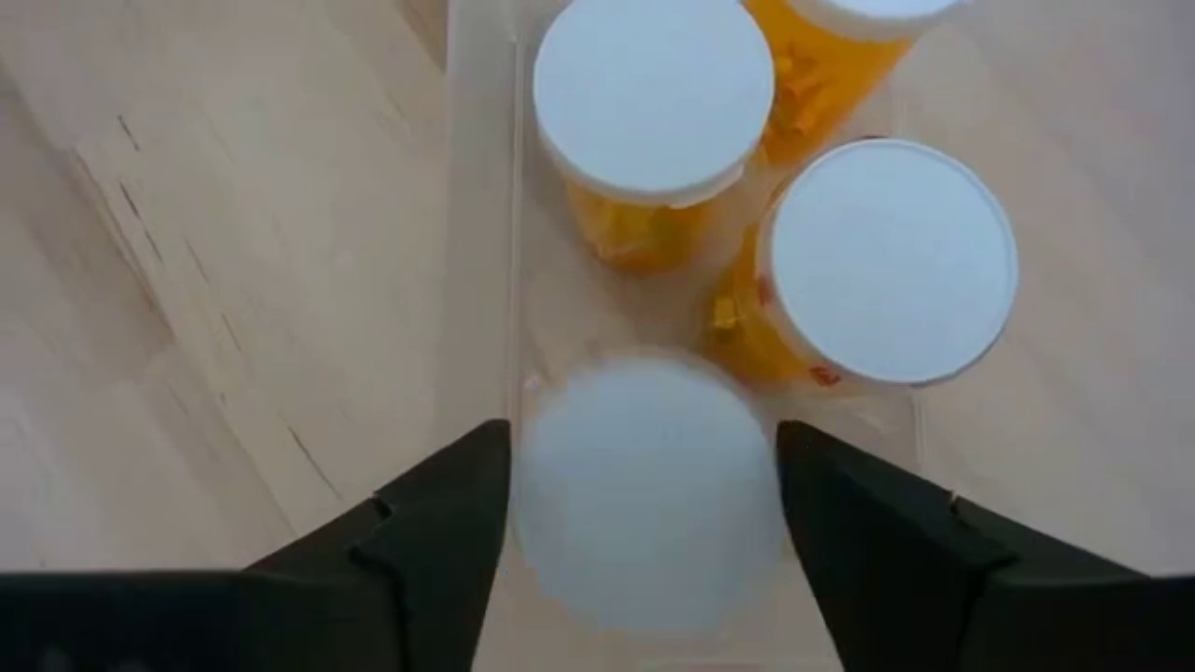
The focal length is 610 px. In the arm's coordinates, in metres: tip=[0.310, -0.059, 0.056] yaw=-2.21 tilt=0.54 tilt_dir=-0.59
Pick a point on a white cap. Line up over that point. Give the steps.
White cap: pixel (645, 488)
Where the gripper would land: (652, 442)
Gap right in the picture: about -0.002 m
Gap up in the picture: about -0.007 m
Picture right, in the arm's axes = (cos(yaw), sin(yaw)) = (cos(-2.21), sin(-2.21)) = (-0.597, -0.803)
Picture up, in the arm's axes = (-sin(yaw), cos(yaw)) = (0.803, -0.597)
Move = gap right * picture right + gap up * picture up = -0.002 * (-0.597, -0.803) + (-0.007) * (0.803, -0.597) = (-0.004, 0.006) m
New position = tip + move = (0.310, -0.059) + (-0.004, 0.006) = (0.306, -0.053) m
Distance to move = sqrt((-0.004)^2 + 0.006^2) = 0.007 m
Lined up before the move (within 0.02 m)? 0.007 < 0.02, so yes
